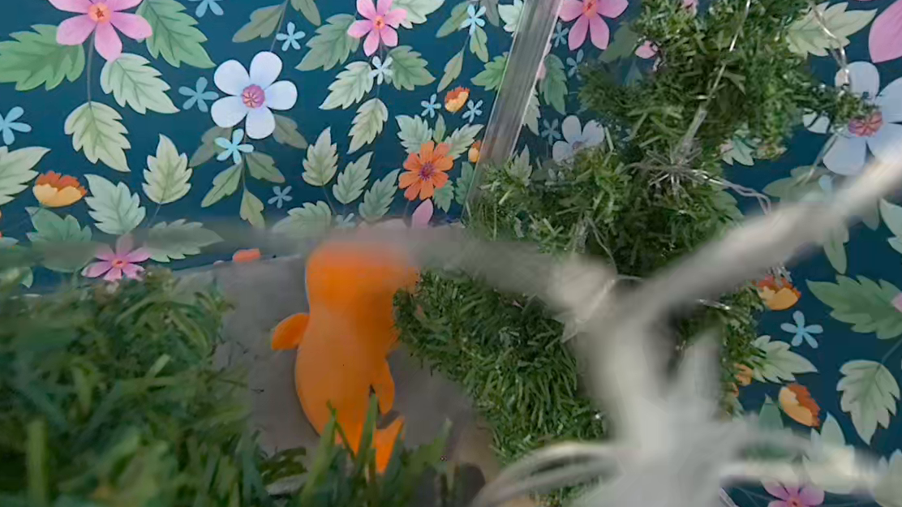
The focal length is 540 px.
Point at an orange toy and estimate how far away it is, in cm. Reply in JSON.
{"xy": [342, 339], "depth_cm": 47.8}
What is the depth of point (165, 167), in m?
0.538
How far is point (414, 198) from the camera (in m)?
0.752
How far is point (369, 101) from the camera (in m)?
0.632
